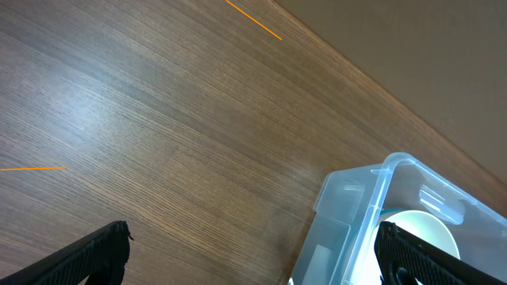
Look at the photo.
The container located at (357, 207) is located 9 inches from the end effector's fingertips.
